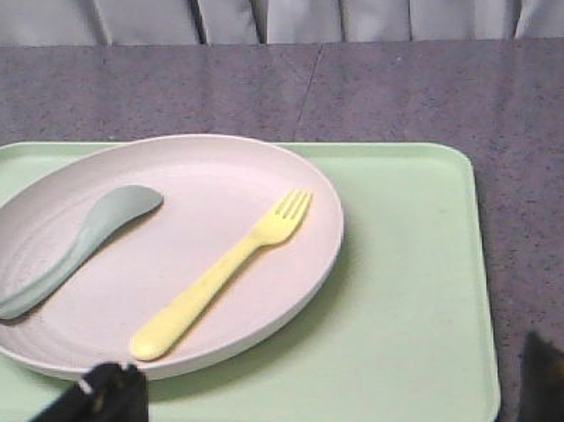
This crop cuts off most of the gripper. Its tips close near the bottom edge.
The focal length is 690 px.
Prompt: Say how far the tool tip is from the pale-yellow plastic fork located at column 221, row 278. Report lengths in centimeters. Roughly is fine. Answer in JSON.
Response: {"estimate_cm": 30}

